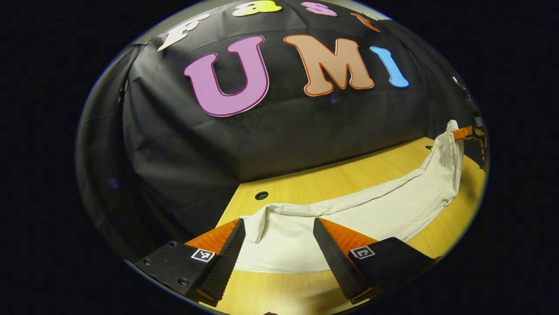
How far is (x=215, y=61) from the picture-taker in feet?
1.062

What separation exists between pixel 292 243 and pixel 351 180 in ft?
1.063

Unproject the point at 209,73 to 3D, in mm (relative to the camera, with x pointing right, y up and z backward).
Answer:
(-239, 338, -347)

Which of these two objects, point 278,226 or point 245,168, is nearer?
point 278,226

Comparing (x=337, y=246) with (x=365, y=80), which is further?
(x=365, y=80)

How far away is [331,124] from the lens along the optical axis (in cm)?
48.0

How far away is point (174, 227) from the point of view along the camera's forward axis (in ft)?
1.693

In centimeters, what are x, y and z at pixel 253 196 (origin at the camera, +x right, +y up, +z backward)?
(-10.5, -16.5, -54.2)

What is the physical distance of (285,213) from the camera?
322mm

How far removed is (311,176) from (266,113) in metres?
0.332

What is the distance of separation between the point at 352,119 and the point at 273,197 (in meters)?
0.455

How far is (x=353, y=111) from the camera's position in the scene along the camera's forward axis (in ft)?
1.491

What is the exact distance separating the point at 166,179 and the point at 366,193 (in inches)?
31.18

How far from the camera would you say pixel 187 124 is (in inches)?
17.25

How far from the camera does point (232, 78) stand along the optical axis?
0.371 meters

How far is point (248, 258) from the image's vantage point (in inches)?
8.93

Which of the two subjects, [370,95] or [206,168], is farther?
[206,168]
